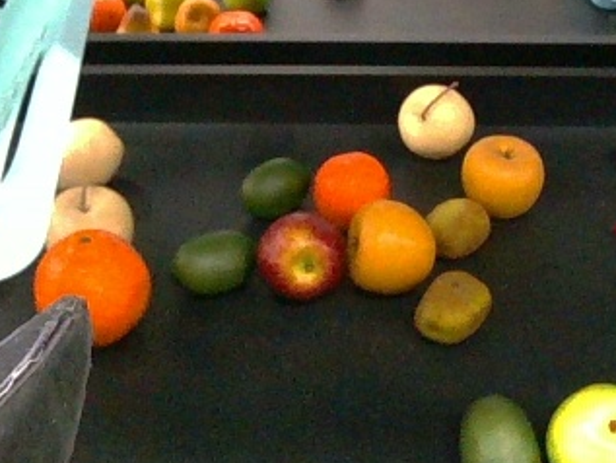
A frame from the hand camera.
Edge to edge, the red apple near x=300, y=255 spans 8.0 centimetres.
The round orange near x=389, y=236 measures 8.1 centimetres across.
